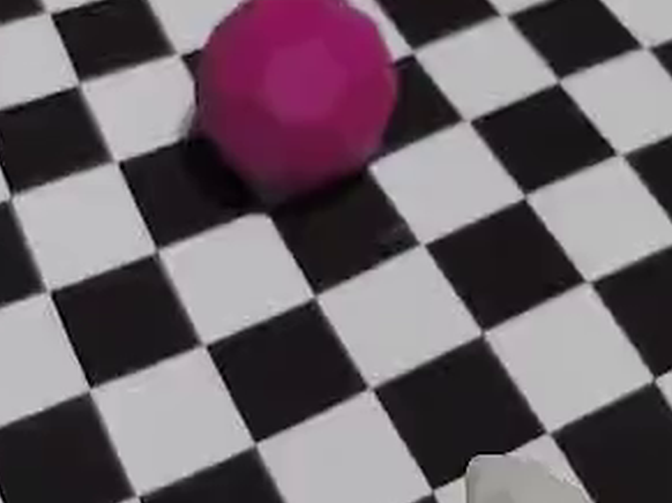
[request] Planning a pinch grasp on the small magenta-pink faceted ball near (x=296, y=84): how wide is it? Report lengths in millimetres. No need to be exact.
[reply] 32
[request] Estimate the camera's range to the small magenta-pink faceted ball near (x=296, y=84). Report lengths in millimetres. No need to be exact.
[reply] 197
